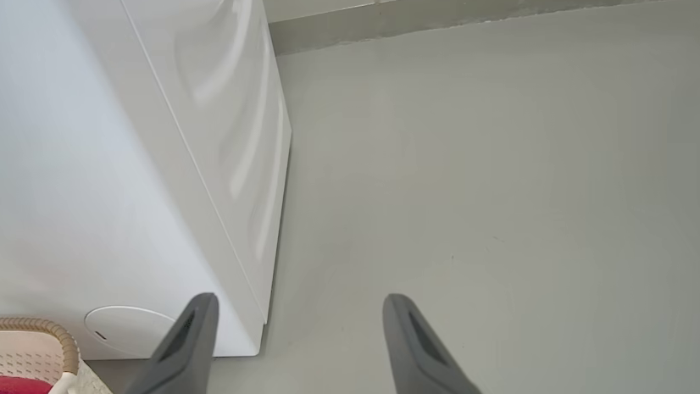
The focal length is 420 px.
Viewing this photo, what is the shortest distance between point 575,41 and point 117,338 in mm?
826

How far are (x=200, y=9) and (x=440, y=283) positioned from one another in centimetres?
34.5

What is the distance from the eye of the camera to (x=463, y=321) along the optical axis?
0.418 meters

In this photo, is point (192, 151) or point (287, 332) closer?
point (192, 151)

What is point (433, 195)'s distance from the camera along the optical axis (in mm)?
553

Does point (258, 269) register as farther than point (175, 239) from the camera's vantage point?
Yes

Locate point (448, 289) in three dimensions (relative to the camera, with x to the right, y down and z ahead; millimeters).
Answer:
(102, 98, 448)

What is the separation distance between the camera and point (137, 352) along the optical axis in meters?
0.390

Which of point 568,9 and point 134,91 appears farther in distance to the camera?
point 568,9

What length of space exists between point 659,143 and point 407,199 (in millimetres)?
314

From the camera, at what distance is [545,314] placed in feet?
1.368

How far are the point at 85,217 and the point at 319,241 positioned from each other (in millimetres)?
303

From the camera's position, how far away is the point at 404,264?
47.8cm

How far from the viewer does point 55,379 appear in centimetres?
36.1

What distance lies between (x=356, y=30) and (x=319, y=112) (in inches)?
9.75

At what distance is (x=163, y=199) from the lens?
0.241 metres

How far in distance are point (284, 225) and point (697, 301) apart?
428mm

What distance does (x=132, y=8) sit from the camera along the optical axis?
21.7cm

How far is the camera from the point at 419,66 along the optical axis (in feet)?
2.583

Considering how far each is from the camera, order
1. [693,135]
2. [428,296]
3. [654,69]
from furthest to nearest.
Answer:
1. [654,69]
2. [693,135]
3. [428,296]

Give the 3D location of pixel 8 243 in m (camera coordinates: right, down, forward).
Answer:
(-0.250, 0.033, 0.266)

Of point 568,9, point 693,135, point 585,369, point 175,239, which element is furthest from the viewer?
point 568,9

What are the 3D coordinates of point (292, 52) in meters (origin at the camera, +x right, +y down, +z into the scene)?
(-0.125, -0.306, 0.899)
